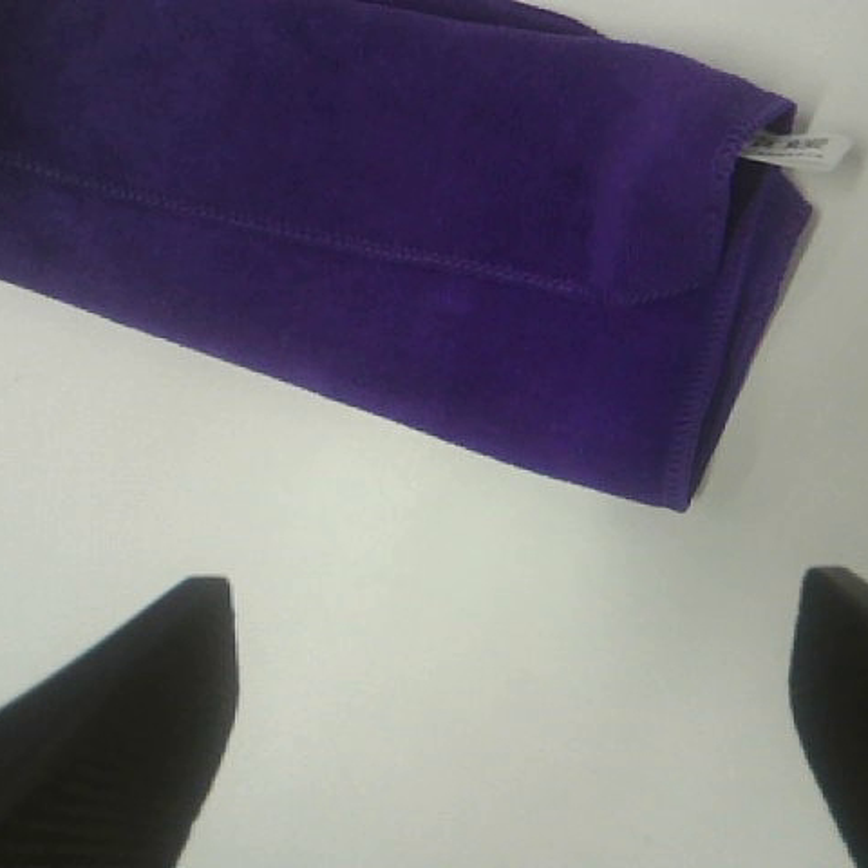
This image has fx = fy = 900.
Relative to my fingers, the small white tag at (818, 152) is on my right.
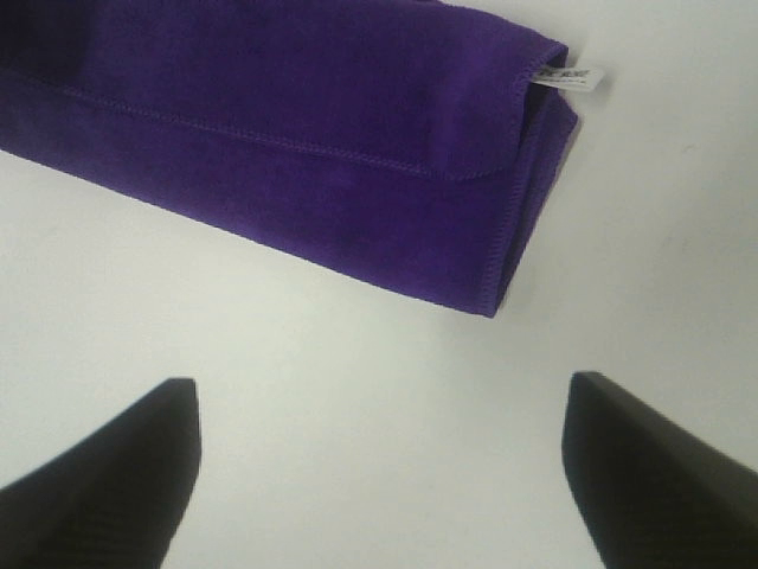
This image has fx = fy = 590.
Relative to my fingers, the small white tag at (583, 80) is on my right.
